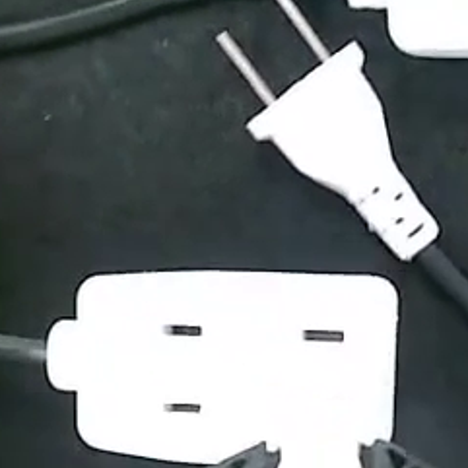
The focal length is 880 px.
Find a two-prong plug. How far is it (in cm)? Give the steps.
Location: (329, 125)
Edge pixels: (300, 170), (370, 85)
Size in pixels = sqrt((370 - 300)^2 + (170 - 85)^2) = 110 px
Actual size: about 2.0 cm
Distance = focal length * actual size / size in pixels = 880 * 2.0 / 110 = 16.0 cm
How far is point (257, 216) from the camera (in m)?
0.18
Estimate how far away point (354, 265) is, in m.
0.18
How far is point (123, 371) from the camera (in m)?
0.16
